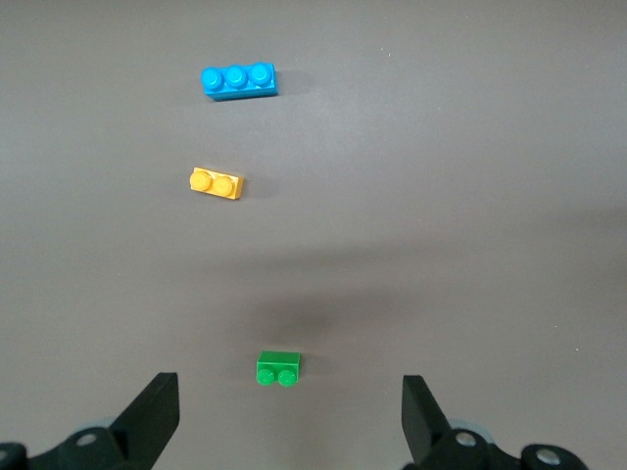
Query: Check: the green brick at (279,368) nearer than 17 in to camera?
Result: no
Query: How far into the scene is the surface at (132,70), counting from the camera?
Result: ~20.9 in
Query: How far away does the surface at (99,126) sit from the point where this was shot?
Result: ~21.4 in
